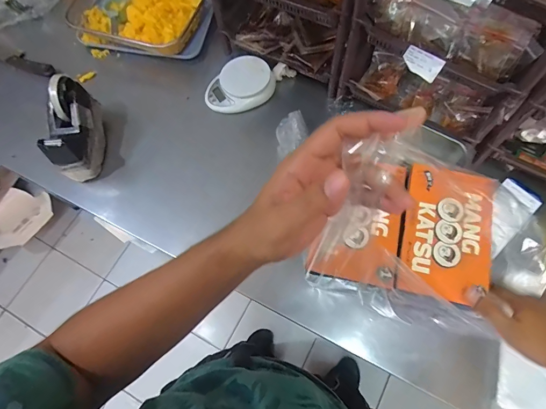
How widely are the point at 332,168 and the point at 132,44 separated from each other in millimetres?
709

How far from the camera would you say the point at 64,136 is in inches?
25.68

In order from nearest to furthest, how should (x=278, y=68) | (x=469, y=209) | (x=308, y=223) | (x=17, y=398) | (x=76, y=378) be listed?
(x=308, y=223) → (x=17, y=398) → (x=76, y=378) → (x=469, y=209) → (x=278, y=68)

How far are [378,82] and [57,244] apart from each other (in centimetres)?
165.2

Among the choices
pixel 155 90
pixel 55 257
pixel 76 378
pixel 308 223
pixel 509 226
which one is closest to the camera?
pixel 308 223

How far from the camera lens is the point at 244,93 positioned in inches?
29.57

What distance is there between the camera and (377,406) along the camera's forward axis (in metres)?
1.293

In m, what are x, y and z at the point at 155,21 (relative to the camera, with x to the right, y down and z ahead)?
(-0.255, -0.397, 0.754)

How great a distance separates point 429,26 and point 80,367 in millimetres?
619

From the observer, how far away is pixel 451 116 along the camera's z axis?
0.658 m

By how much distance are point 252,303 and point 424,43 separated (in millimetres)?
1195

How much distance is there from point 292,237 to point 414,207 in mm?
276

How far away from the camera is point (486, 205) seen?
17.15 inches

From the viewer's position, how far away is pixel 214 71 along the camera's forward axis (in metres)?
0.801

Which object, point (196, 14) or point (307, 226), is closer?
point (307, 226)

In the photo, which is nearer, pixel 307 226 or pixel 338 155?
pixel 307 226

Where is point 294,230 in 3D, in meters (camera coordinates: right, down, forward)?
(0.014, 0.017, 0.220)

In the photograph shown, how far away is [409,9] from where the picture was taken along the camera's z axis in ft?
1.726

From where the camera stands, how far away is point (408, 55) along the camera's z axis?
53.0 centimetres

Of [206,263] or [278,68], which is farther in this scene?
[278,68]

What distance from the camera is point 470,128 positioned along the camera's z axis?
645 mm

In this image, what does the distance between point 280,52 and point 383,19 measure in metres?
0.245

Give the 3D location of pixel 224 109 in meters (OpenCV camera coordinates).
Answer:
(-0.104, -0.209, 0.754)
